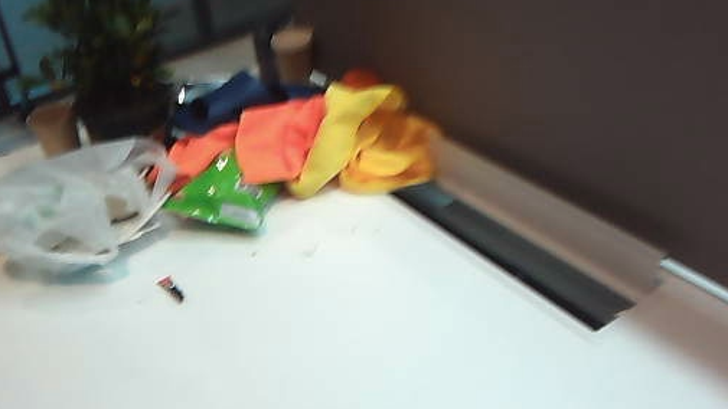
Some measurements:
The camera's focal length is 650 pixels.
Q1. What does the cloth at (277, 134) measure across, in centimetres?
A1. Looks like 11.6 centimetres.

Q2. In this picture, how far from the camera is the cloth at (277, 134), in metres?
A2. The depth is 0.947 metres.

